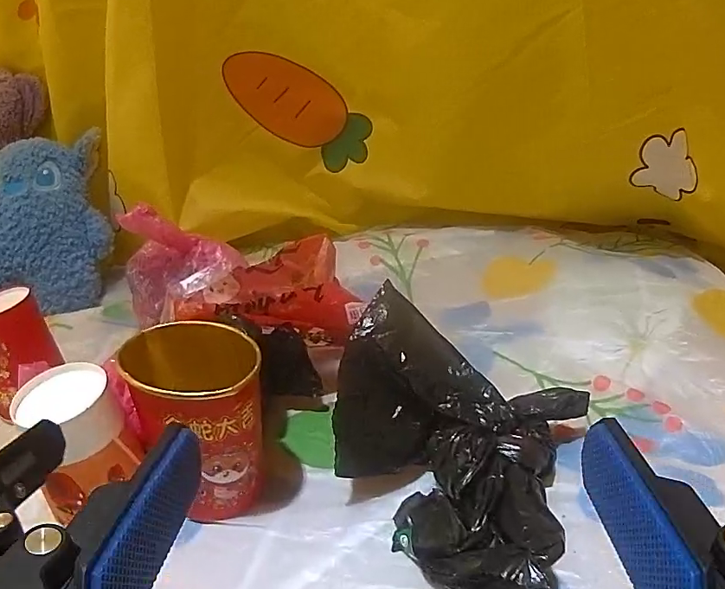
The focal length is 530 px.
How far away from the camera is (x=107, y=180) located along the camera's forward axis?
52.4 cm

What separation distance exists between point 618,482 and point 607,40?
1.150 ft

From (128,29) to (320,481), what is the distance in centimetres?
39.6

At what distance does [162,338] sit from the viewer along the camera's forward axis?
0.264 meters

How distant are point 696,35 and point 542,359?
0.310m

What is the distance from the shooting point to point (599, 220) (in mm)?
458

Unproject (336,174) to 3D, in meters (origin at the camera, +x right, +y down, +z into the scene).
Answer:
(-0.027, -0.122, 0.533)

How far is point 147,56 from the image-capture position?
0.404 metres

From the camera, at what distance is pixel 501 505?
197mm

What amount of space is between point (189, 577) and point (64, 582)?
0.172 metres

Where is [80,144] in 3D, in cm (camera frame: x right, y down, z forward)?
(-29.7, -15.6, 48.8)

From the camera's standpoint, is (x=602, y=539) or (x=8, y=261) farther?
(x=8, y=261)

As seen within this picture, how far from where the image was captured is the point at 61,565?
0.068 m

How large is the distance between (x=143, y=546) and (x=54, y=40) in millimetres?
575

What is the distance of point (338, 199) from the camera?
54.1cm

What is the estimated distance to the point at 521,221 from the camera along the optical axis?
0.488 metres

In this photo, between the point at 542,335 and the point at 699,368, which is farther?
the point at 542,335

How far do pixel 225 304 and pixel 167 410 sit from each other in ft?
0.300

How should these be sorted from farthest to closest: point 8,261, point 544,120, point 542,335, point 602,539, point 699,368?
point 8,261, point 544,120, point 542,335, point 699,368, point 602,539

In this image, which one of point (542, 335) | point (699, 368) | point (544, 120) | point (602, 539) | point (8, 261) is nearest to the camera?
point (602, 539)

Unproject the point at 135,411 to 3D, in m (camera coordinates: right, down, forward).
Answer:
(-0.109, 0.056, 0.236)

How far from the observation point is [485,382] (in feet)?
0.839

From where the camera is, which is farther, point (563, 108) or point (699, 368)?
point (563, 108)
